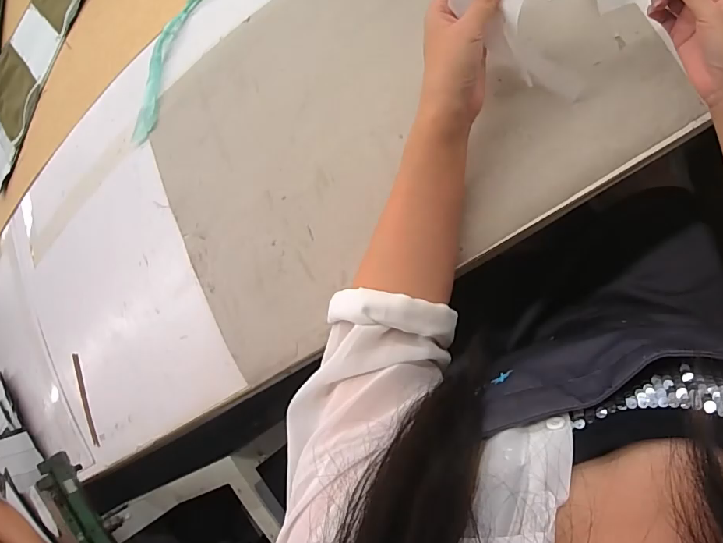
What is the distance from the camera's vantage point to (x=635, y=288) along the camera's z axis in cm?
52.2

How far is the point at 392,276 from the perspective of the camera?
15.15 inches

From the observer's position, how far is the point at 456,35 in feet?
1.080

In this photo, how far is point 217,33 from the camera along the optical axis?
0.511 metres

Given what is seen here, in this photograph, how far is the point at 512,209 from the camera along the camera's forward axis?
0.406m

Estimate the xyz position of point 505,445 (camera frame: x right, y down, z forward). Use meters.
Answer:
(0.078, 0.104, 0.261)

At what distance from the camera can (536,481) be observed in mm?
230

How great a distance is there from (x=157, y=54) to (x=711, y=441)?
0.674 metres

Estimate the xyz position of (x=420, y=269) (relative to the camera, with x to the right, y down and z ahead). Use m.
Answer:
(0.047, -0.002, 0.380)

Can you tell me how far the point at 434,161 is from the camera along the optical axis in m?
0.358

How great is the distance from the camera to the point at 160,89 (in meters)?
0.542

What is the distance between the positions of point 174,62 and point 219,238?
0.762 feet

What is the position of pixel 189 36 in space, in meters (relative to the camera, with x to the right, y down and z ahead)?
(-0.237, -0.276, 0.528)

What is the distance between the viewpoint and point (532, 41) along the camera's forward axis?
388 millimetres
